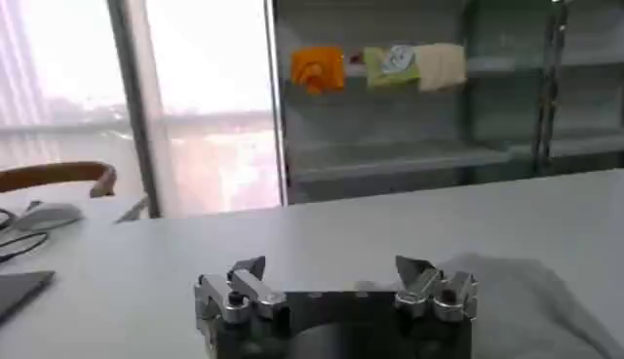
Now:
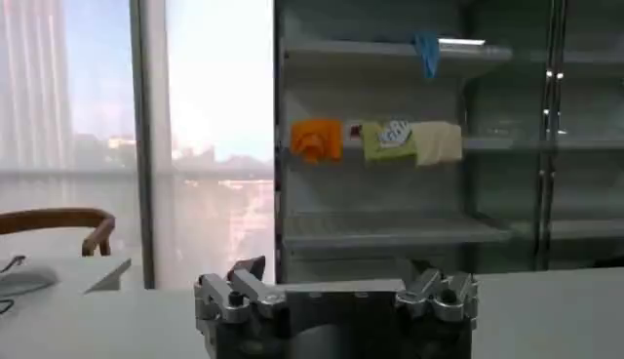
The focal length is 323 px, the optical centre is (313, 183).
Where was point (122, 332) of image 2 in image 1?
[163, 249]
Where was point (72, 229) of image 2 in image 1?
[75, 183]
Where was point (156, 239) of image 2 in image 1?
[159, 188]
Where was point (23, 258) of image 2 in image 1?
[39, 202]
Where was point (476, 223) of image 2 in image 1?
[476, 149]
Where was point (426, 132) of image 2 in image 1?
[430, 54]
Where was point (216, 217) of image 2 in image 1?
[217, 161]
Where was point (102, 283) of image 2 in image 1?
[126, 216]
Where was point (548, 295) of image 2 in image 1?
[559, 194]
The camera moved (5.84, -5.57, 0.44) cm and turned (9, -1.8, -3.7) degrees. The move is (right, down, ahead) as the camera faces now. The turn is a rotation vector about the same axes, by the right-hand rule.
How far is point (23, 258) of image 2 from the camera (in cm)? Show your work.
Match in image 1: (39, 202)
Lens distortion: small
With the camera's turn undone = (39, 202) rotated by (-9, 1.8, 3.7) degrees = (49, 235)
Parallax in x = 49 - 23 = 26 px
Pixels from centre = 49 - 313 = -264 px
Depth = (focal length × move right - pixels from centre × move ahead) / parallax = (323 × 5.84 - (-264) × 0.44) / 26 = (1886.32 - (-116.16)) / 26 = 2002.48 / 26 = 77.0 cm
